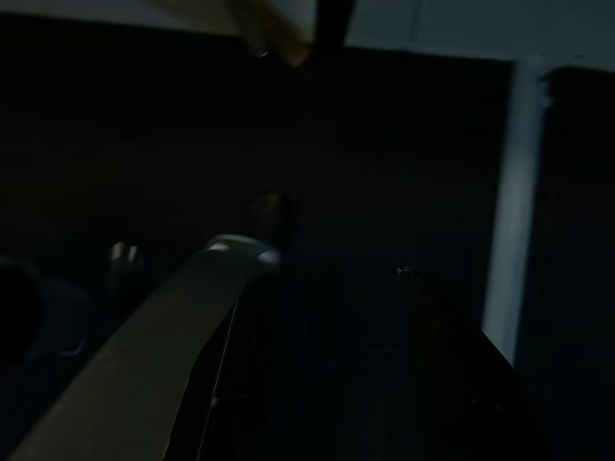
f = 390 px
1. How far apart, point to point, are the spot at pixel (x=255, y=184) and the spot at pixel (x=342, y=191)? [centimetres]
Roughly 14.6 centimetres
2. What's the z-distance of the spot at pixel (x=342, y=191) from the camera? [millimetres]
Roughly 647 millimetres
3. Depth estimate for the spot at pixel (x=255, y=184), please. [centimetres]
Roughly 64.1 centimetres
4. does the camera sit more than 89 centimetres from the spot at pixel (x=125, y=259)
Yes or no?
No
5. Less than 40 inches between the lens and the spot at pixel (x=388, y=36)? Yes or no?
Yes
